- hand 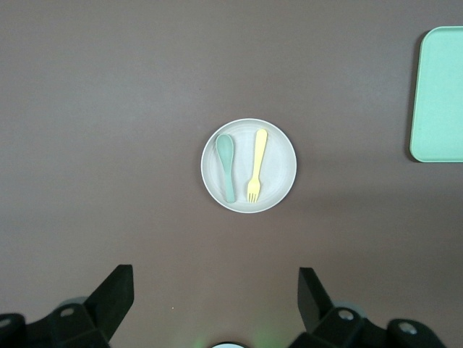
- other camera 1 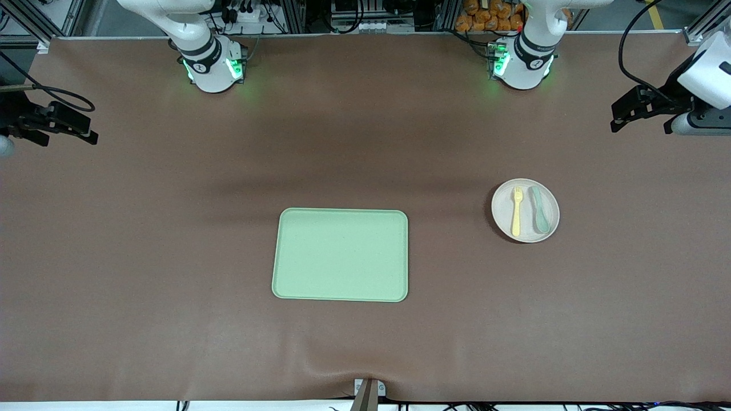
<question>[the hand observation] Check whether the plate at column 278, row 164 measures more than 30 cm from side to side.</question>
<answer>No</answer>
